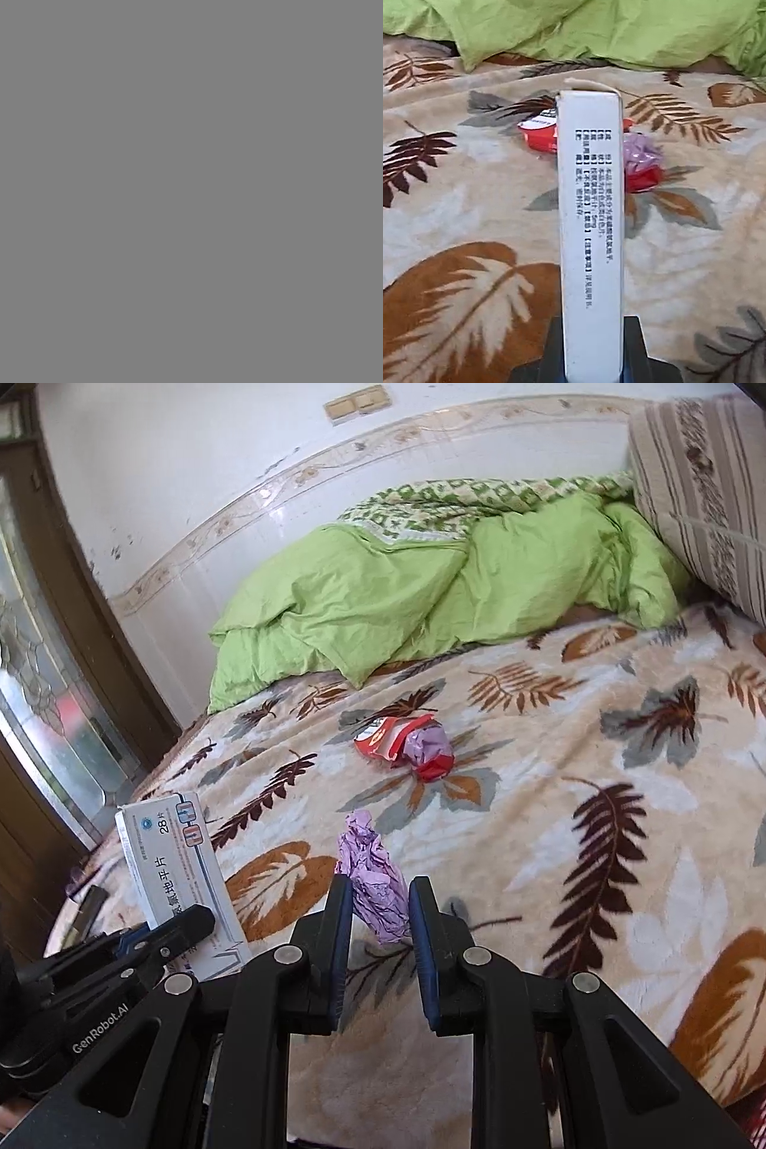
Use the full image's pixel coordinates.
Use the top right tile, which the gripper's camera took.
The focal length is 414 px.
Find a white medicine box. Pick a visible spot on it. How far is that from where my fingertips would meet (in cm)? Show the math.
Where the fingertips would meet: at (594, 330), depth ~ 13.1 cm
White medicine box: at (589, 259), depth ~ 9.0 cm
Forward = object depth - fingertip depth = 9.0 - 13.1 = -4.1 cm
Right of the fingertips ~ -0.1 cm
Down from the fingertips ~ -2.7 cm
Total distance = sqrt(forward**2 + right**2 + down**2) = sqrt((-4.1)**2 + (-0.1)**2 + (-2.7)**2) = 4.9 cm
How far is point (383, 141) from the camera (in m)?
0.351
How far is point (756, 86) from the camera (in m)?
0.692
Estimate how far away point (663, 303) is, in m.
0.250
